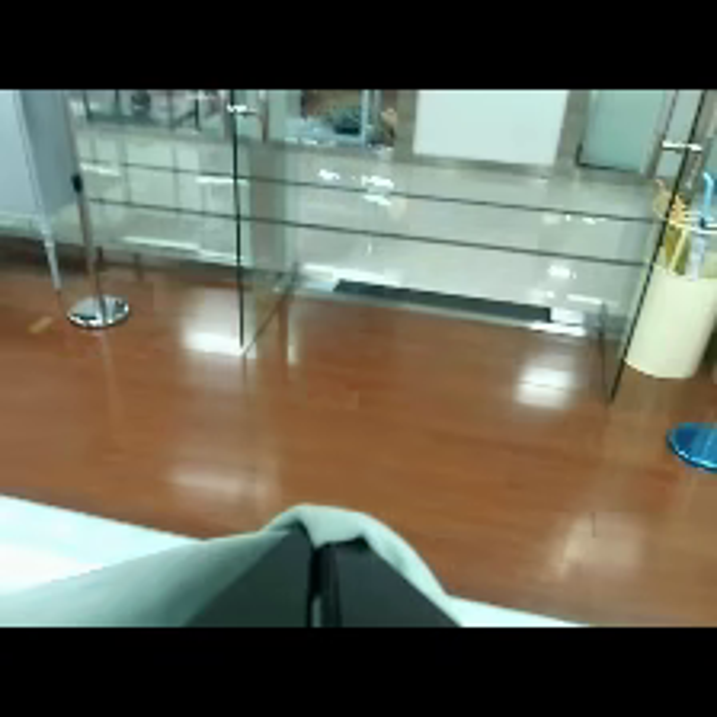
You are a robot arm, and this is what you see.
<question>What's the distance from my viewpoint to the spot at pixel column 424, row 603? Round it. Tell me briefly.</question>
<answer>14cm from the camera.</answer>
<question>What's the distance from my viewpoint to the spot at pixel column 382, row 590? Round it. Answer in a sentence.</question>
<answer>It's 15cm away.</answer>
<question>Calculate the distance from the spot at pixel column 382, row 590 to the spot at pixel column 424, row 603. Round it. Answer in a sentence.</question>
<answer>They're about 1cm apart.</answer>
